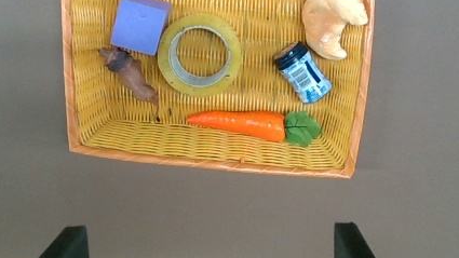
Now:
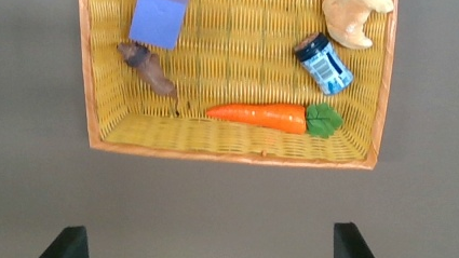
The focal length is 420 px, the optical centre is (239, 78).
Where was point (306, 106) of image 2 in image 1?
[285, 114]
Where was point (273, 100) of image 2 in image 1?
[253, 108]
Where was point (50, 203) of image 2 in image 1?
[30, 207]
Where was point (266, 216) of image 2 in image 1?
[245, 224]
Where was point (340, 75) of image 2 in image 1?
[318, 83]
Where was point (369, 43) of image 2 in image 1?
[344, 54]
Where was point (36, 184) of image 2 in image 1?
[17, 187]
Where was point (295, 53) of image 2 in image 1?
[275, 61]
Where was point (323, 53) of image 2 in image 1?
[301, 62]
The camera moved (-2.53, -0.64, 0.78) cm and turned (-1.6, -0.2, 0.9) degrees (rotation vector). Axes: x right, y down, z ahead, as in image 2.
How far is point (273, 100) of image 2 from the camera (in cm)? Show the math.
In image 1: (253, 108)
Lens distortion: small
Without the rotation = (253, 108) rotated by (1.6, 0.2, -0.9) degrees = (255, 96)
Parallax in x = 255 - 273 = -18 px
Pixels from centre = 255 - 239 = 16 px
Depth = (focal length * move right - pixels from centre * move ahead) / parallax = (420 * (-2.53) - 16 * 0.78) / (-18) = (-1062.6 - 12.48) / (-18) = -1075.08 / (-18) = 59.7 cm
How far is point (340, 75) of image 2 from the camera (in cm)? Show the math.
In image 1: (318, 83)
Lens distortion: small
Without the rotation = (318, 83) rotated by (1.6, 0.2, -0.9) degrees = (320, 70)
Parallax in x = 320 - 340 = -20 px
Pixels from centre = 320 - 239 = 81 px
Depth = (focal length * move right - pixels from centre * move ahead) / parallax = (420 * (-2.53) - 81 * 0.78) / (-20) = (-1062.6 - 63.18) / (-20) = -1125.78 / (-20) = 56.3 cm
